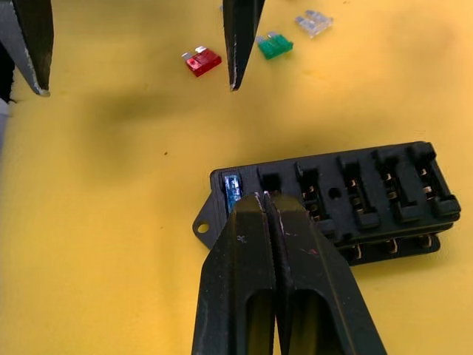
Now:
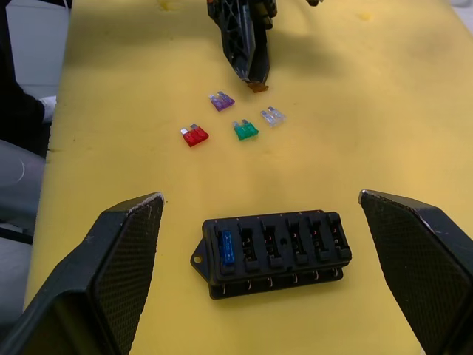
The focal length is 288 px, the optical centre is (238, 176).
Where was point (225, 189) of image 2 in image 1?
[246, 128]
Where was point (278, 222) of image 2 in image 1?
[323, 162]
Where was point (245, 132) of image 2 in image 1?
[274, 47]
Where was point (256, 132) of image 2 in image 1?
[290, 45]
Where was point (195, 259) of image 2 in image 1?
[200, 228]
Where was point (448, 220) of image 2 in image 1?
on the gripper
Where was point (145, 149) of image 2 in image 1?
[137, 86]
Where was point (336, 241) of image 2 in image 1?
[428, 189]
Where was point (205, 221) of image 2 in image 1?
[212, 173]
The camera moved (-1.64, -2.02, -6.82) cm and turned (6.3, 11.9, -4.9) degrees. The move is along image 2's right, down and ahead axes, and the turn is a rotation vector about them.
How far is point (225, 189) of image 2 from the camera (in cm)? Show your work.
In image 1: (246, 128)
Lens distortion: small
Without the rotation = (246, 128) rotated by (-6.3, -11.9, 4.9) degrees = (189, 158)
Parallax in x = 189 - 225 = -36 px
Pixels from centre = 189 - 238 = -49 px
Depth = (focal length * move right - pixels from centre * move ahead) / parallax = (288 * (-1.64) - (-49) * (-6.82)) / (-36) = (-472.32 - 334.18) / (-36) = -806.5 / (-36) = 22.4 cm
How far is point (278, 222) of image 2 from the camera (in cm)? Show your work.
In image 1: (323, 162)
Lens distortion: small
Without the rotation = (323, 162) rotated by (-6.3, -11.9, 4.9) degrees = (261, 198)
Parallax in y = 198 - 222 = -24 px
Pixels from centre = 198 - 176 = 22 px
Depth = (focal length * move down - pixels from centre * move ahead) / parallax = (288 * (-2.02) - 22 * (-6.82)) / (-24) = (-581.76 - (-150.04)) / (-24) = -431.72 / (-24) = 18.0 cm
